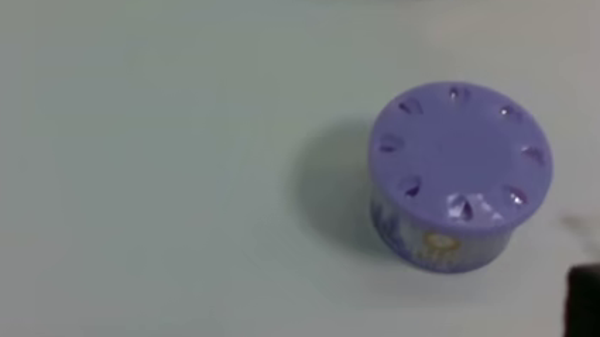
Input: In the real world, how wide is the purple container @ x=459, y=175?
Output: Approximately 7.5 cm.
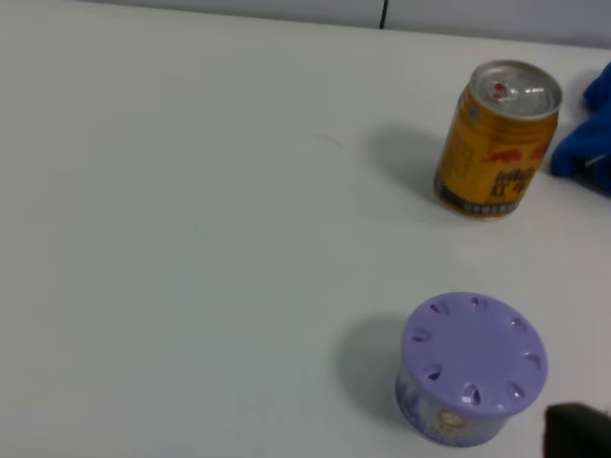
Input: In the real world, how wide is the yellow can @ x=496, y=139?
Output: Approximately 6.6 cm.
